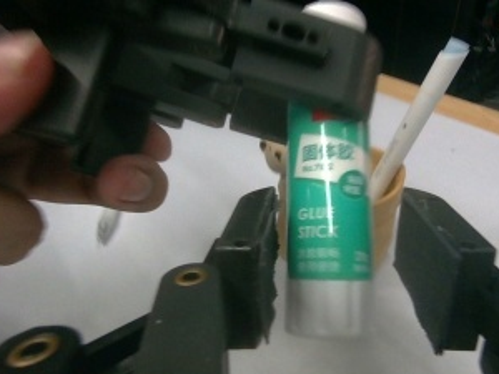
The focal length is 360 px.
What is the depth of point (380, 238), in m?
0.224
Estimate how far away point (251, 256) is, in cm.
8.9
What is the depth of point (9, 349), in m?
0.066
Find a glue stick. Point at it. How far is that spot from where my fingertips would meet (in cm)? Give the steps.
Where the fingertips would meet: at (330, 220), depth ≈ 11.2 cm
Glue stick: at (330, 256), depth ≈ 7.6 cm
Ahead = object depth − fingertip depth = 7.6 − 11.2 = -3.6 cm
Right of the fingertips ≈ -0.3 cm
Down from the fingertips ≈ 0.6 cm
Distance = √(ahead² + right² + down²) = √((-3.6)² + (-0.3)² + 0.6²) = 3.7 cm
